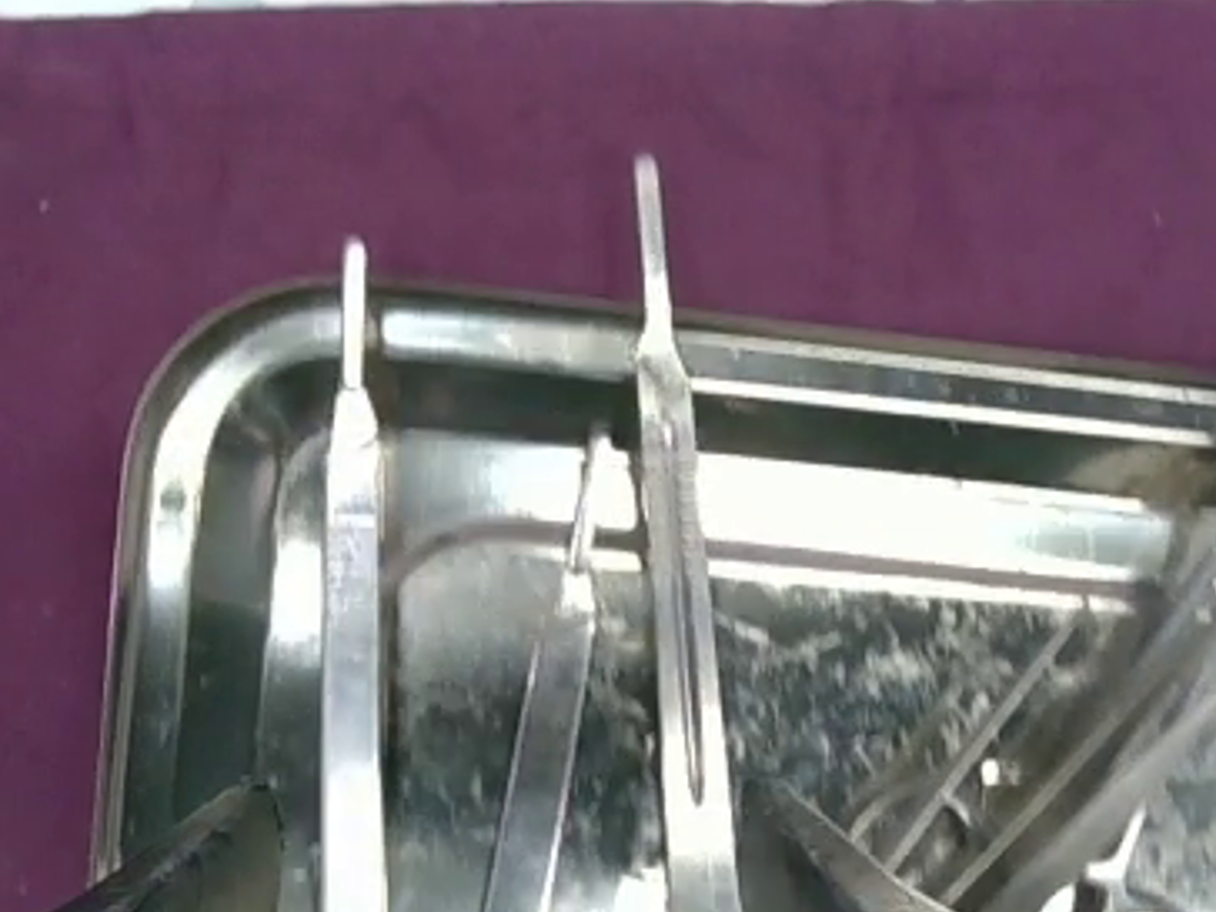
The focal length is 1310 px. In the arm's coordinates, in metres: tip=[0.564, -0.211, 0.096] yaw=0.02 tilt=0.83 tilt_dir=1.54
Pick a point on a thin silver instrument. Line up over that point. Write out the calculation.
Thin silver instrument: pixel (536, 806)
Where the gripper would land: (504, 724)
Error right in the picture: about 0.006 m
Error up in the picture: about -0.014 m
Picture right, in the arm's axes = (cos(yaw), sin(yaw)) = (cos(0.02), sin(0.02)) = (1.000, 0.020)
Picture up, in the arm's axes = (-sin(yaw), cos(yaw)) = (-0.020, 1.000)
Move = error right * picture right + error up * picture up = 0.006 * (1.000, 0.020) + (-0.014) * (-0.020, 1.000) = (0.006, -0.014) m
Goal = tip + move = (0.564, -0.211) + (0.006, -0.014) = (0.570, -0.225) m
Length of the move = sqrt(0.006^2 + (-0.014)^2) = 0.015 m
Already lined up (within 0.02 m)? 0.015 < 0.02, so yes
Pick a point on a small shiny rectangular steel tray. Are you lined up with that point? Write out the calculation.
Small shiny rectangular steel tray: pixel (913, 499)
Where the gripper would land: (504, 724)
Error right in the picture: about 0.070 m
Error up in the picture: about 0.039 m
Picture right, in the arm's axes = (cos(yaw), sin(yaw)) = (cos(0.02), sin(0.02)) = (1.000, 0.020)
Picture up, in the arm's axes = (-sin(yaw), cos(yaw)) = (-0.020, 1.000)
Move = error right * picture right + error up * picture up = 0.070 * (1.000, 0.020) + 0.039 * (-0.020, 1.000) = (0.069, 0.040) m
Goal = tip + move = (0.564, -0.211) + (0.069, 0.040) = (0.633, -0.171) m
Length of the move = sqrt(0.069^2 + 0.040^2) = 0.080 m
Lined up (within 0.02 m)? 0.080 >= 0.02, so no
